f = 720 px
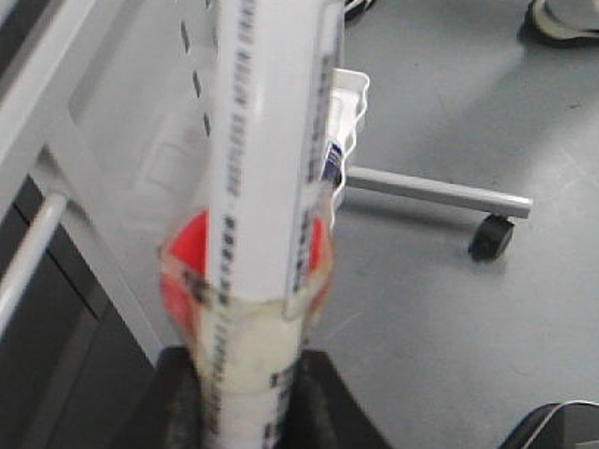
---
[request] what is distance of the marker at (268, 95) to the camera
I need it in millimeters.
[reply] Maybe 76 millimetres.
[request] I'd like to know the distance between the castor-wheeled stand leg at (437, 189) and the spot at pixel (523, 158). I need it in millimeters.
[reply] Roughly 225 millimetres in a straight line.
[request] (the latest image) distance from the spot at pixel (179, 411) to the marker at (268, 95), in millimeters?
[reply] roughly 42 millimetres
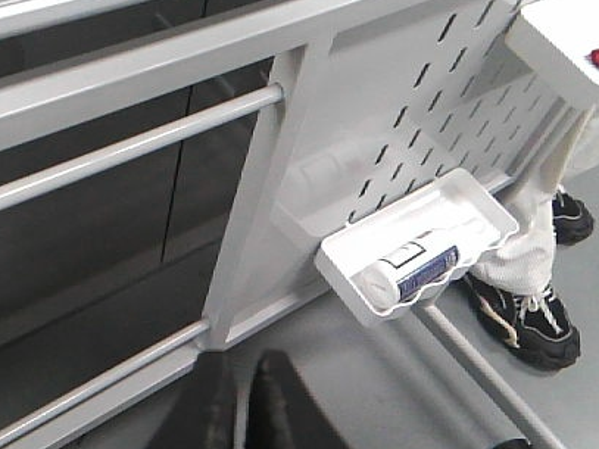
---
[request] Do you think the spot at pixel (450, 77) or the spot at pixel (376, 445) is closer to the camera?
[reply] Closer: the spot at pixel (450, 77)
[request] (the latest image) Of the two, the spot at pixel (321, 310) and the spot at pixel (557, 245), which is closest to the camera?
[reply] the spot at pixel (321, 310)
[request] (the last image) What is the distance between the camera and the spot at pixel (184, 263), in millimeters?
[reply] Close to 1145 millimetres.
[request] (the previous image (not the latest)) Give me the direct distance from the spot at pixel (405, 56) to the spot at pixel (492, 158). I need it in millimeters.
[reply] Roughly 266 millimetres.
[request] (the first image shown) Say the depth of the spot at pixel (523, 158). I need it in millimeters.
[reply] Its depth is about 1205 millimetres.
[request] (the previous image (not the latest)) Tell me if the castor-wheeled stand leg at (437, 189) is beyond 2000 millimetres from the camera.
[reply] No
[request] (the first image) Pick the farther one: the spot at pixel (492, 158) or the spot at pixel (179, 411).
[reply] That would be the spot at pixel (492, 158).
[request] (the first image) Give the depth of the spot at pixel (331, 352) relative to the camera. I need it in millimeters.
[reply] Close to 1036 millimetres.
